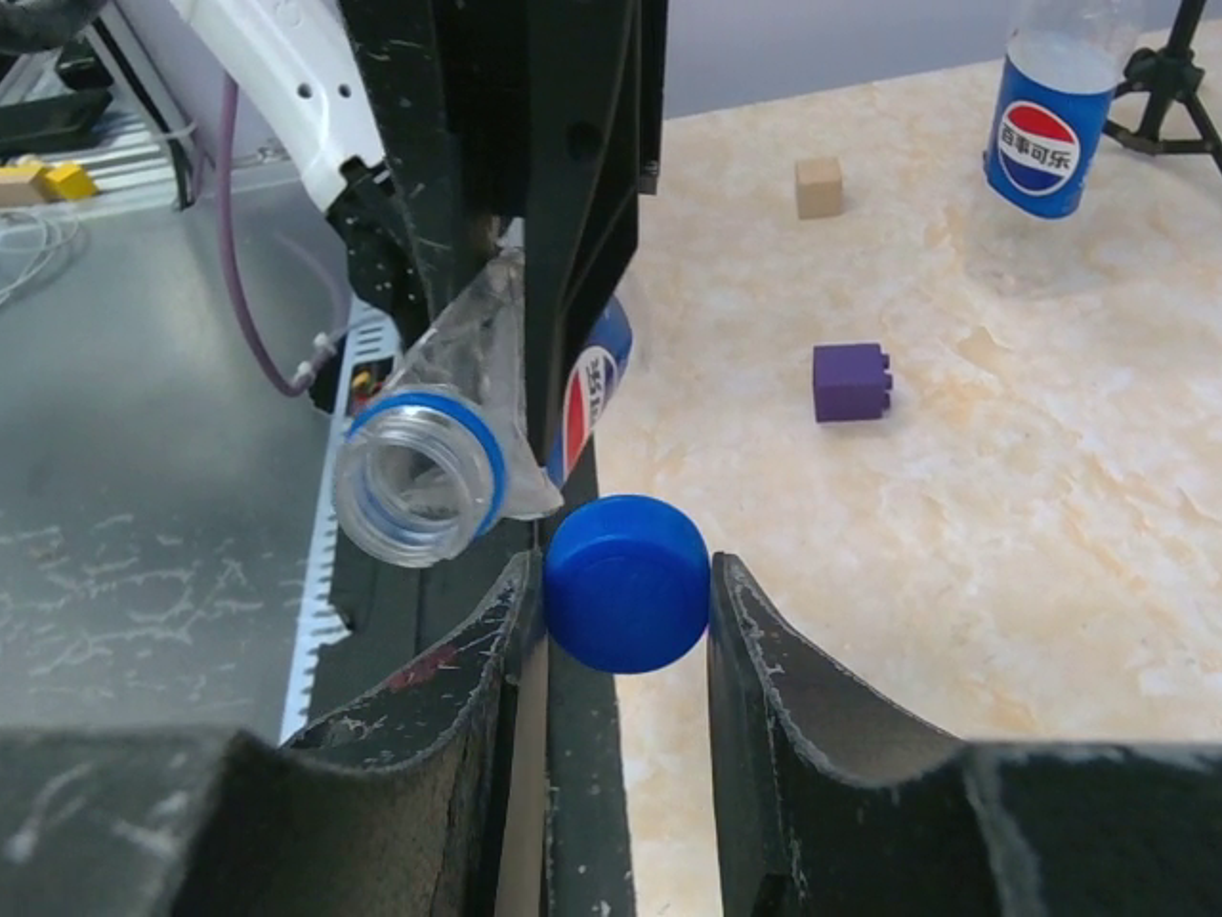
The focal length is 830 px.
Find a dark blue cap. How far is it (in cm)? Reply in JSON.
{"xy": [625, 558], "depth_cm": 13.3}
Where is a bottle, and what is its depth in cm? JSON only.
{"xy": [1070, 46], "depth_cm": 40.5}
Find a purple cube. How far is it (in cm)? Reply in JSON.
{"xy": [850, 363], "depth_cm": 46.8}
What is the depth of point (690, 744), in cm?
38.3
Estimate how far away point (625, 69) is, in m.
0.18
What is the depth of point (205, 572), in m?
0.47
